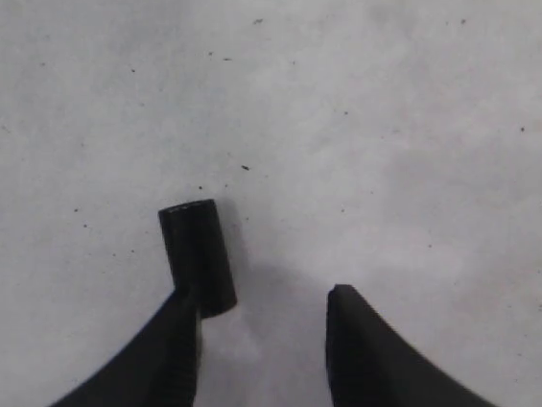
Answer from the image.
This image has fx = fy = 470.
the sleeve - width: 1.7 cm
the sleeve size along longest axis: 3.5 cm
